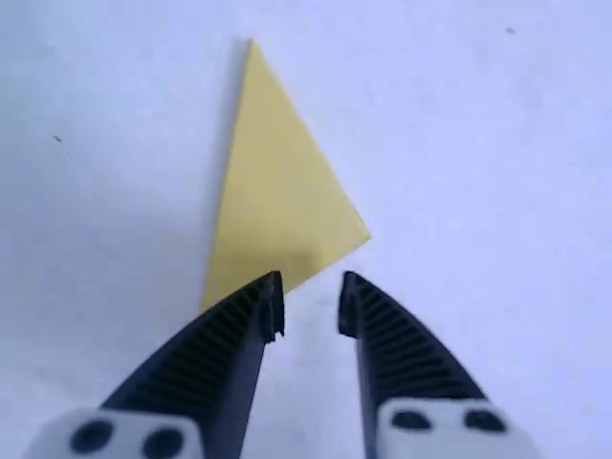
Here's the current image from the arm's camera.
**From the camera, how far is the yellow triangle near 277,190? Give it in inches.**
About 5.9 in.

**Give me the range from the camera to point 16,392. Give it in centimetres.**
16.5 cm or so.

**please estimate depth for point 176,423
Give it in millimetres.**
76 mm from the camera.

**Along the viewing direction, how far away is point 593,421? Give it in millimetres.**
I'd estimate 201 mm.

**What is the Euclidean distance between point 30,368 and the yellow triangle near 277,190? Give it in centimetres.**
11.5 cm

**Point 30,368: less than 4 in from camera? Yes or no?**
No

